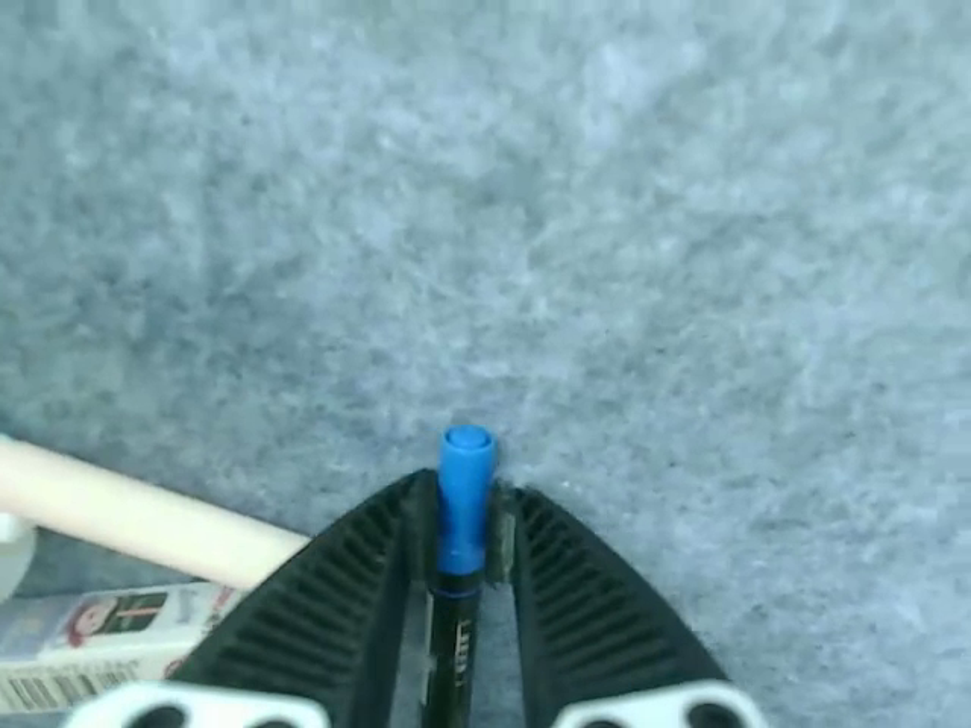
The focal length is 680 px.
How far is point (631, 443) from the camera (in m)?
0.119
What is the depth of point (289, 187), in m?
0.102
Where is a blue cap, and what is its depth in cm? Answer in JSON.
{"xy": [466, 486], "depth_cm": 11.3}
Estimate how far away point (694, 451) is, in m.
0.119
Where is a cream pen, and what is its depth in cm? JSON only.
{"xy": [137, 517], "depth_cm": 11.6}
